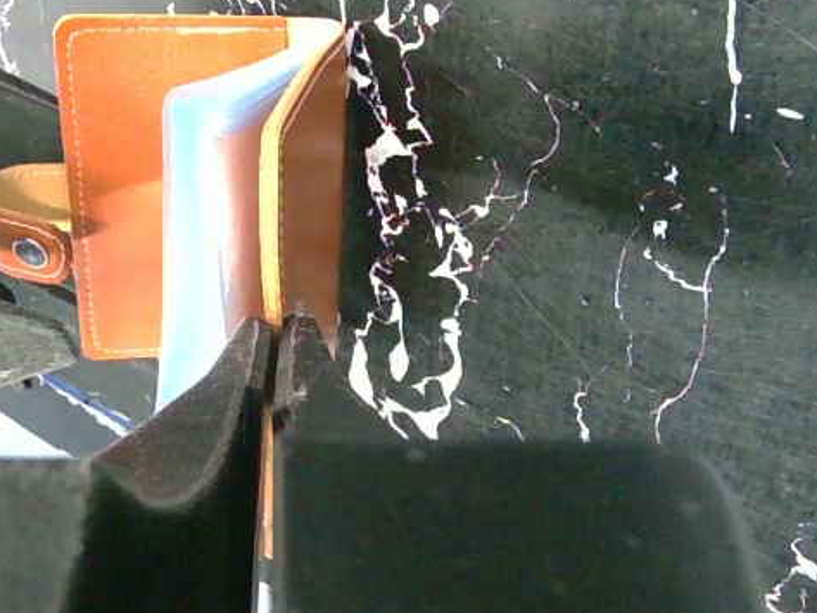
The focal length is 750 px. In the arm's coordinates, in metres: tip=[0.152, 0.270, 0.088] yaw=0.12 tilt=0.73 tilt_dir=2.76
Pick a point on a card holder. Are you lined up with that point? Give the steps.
Card holder: at (78, 211)
Where the gripper would land if lowered straight down: (455, 196)
Error right in the picture ≈ -0.080 m
Error up in the picture ≈ -0.004 m
Picture right, in the arm's axes = (cos(yaw), sin(yaw)) = (cos(0.12), sin(0.12)) = (0.993, 0.120)
Picture up, in the arm's axes = (-sin(yaw), cos(yaw)) = (-0.120, 0.993)
Move = error right * picture right + error up * picture up = -0.080 * (0.993, 0.120) + (-0.004) * (-0.120, 0.993) = (-0.079, -0.014) m
Goal = tip + move = (0.152, 0.270) + (-0.079, -0.014) = (0.073, 0.256) m
Distance to move = sqrt((-0.079)^2 + (-0.014)^2) = 0.080 m
Lined up (within 0.02 m)? 0.080 >= 0.02, so no
